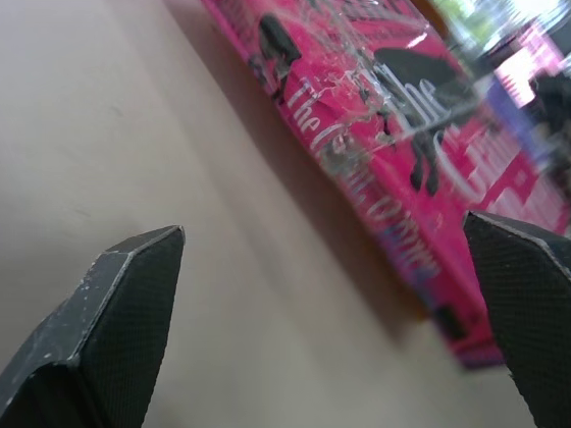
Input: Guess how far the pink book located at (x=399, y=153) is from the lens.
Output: Around 6.5 in.
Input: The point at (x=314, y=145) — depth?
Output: Around 6.3 in.
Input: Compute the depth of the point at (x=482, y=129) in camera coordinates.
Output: Around 9.0 in.
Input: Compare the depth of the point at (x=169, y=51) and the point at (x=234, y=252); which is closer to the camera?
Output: The point at (x=234, y=252).
